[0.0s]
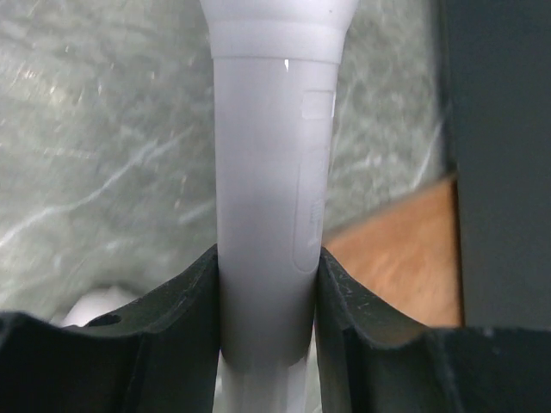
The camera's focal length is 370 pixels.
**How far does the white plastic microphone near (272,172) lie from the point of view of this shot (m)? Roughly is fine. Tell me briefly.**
0.09 m or so.

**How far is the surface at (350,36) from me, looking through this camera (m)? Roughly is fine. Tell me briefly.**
I'd say 0.24 m.

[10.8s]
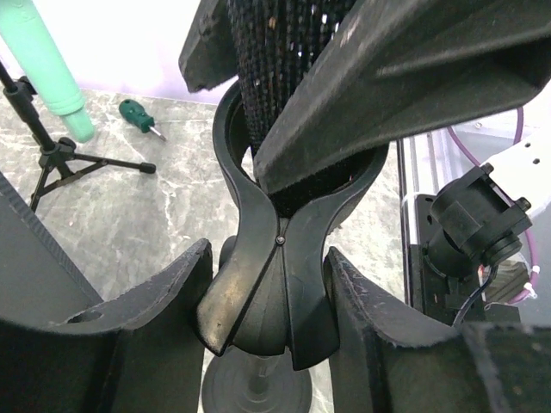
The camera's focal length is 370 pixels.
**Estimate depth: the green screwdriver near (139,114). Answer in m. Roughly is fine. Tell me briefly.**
The depth is 0.58 m.

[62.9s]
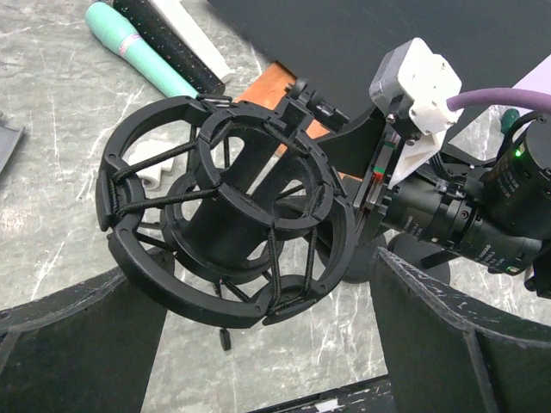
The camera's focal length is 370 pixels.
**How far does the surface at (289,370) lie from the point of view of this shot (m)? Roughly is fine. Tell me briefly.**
Approximately 0.42 m.

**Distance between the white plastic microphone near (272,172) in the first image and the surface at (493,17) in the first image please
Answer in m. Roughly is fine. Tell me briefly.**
Somewhere around 0.21 m.

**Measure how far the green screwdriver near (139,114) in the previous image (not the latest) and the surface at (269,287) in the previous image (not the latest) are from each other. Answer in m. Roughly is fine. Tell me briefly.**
It's about 0.54 m.

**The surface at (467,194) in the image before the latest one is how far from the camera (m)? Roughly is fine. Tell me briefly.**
Approximately 0.35 m.

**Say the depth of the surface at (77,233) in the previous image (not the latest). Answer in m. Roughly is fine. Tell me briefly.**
Looks like 0.48 m.

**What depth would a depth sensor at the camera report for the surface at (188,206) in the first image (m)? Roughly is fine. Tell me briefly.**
0.23 m from the camera.

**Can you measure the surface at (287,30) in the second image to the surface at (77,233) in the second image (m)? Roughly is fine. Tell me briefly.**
It's about 0.48 m.

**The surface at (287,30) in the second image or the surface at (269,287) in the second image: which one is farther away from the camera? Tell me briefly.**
It would be the surface at (269,287) in the second image.

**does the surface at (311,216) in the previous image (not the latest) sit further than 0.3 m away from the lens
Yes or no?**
No

